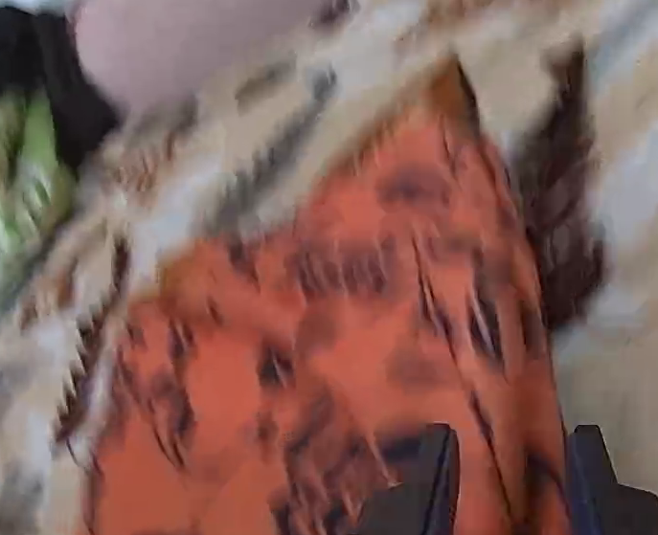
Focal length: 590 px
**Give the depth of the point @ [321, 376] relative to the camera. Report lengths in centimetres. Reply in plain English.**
It's about 22.5 centimetres away.

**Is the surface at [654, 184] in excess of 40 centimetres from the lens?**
No

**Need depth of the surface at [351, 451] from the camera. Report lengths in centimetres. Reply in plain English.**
Close to 18.9 centimetres.

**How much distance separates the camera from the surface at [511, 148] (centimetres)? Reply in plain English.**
I'd say 31.0 centimetres.

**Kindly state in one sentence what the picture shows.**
The picture shows a blurred close view of orange fabric with dark markings on a patterned cloth, with the dark fingers of a gripper at the bottom.

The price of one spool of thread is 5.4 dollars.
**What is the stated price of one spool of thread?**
The stated price is 5.4 dollars.

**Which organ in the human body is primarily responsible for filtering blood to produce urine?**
The kidney

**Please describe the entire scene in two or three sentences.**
A piece of orange fabric with dark markings lies on a larger beige, white and brown patterned cloth, and the view is blurred. A plain pinkish surface appears at the top, with black and green material at the upper left. Two dark gripper fingers are visible at the lower right edge.

